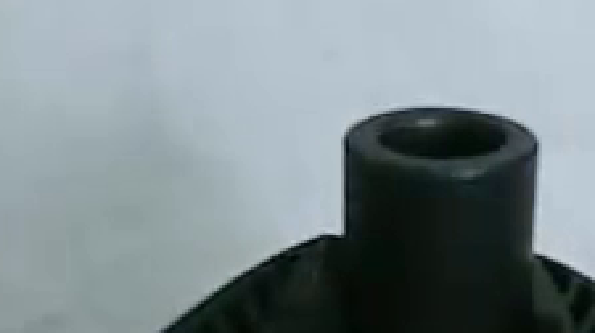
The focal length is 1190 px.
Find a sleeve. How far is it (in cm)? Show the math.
Location: (435, 194)
Edge pixels: (345, 306), (535, 306)
Span in pixels = 535 - 345 = 190 px
Physical span ≈ 2.1 cm
Depth = focal length × physical span / span in pixels = 1190 × 2.1 / 190 = 13.2 cm
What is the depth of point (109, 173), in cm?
21.1
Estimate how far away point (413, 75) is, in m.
0.21
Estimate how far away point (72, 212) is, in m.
0.21
